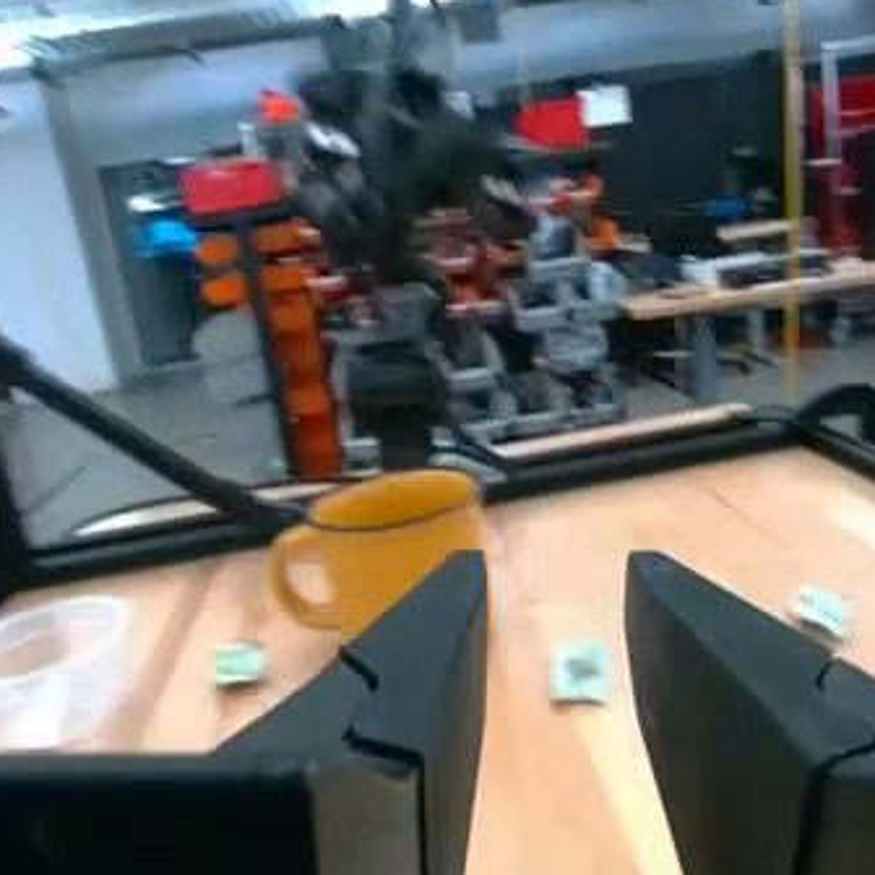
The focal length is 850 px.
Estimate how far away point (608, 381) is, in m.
2.37
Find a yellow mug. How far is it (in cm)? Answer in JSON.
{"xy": [381, 529], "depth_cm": 47.5}
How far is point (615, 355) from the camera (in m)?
2.43
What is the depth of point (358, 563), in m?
0.49
